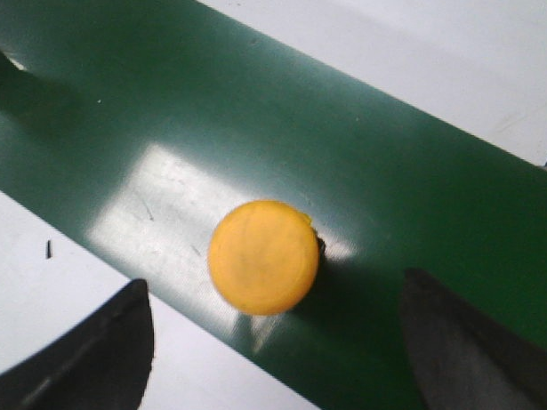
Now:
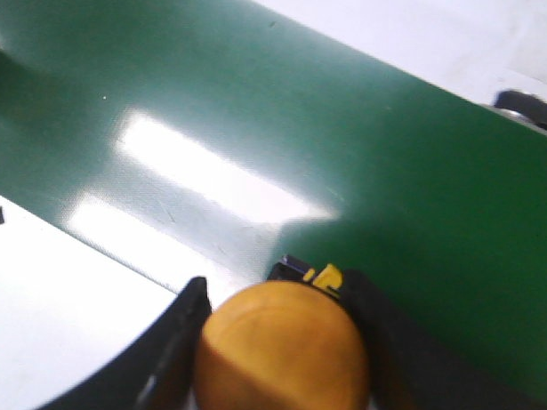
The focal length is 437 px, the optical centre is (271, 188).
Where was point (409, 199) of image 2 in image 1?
[473, 259]
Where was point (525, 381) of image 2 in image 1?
out of view
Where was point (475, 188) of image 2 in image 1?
[541, 251]
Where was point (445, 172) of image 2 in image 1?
[509, 233]
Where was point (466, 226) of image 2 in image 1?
[532, 289]
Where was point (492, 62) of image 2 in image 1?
[544, 123]
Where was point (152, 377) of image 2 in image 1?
on the gripper
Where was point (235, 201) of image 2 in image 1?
hidden
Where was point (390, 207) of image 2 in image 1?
[453, 266]
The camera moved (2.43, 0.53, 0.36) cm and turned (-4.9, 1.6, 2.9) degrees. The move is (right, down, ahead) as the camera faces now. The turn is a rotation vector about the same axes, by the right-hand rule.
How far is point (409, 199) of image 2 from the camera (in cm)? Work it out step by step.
In image 1: (473, 259)
Lens distortion: small
With the camera's turn undone = (473, 259) rotated by (4.9, -1.6, -2.9) degrees = (459, 211)
Disparity in x = 459 − 409 = 50 px
Pixels from centre = 459 − 271 = 188 px
Depth = (focal length × move right − pixels from centre × move ahead) ÷ disparity = (437 × 2.43 − 188 × 0.36) ÷ 50 = (1061.91 − 67.68) ÷ 50 = 994.23 ÷ 50 = 19.9 cm
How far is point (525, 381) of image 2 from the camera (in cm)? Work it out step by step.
In image 1: out of view, so can't triangulate
Depth by eye ≈ 19.5 cm
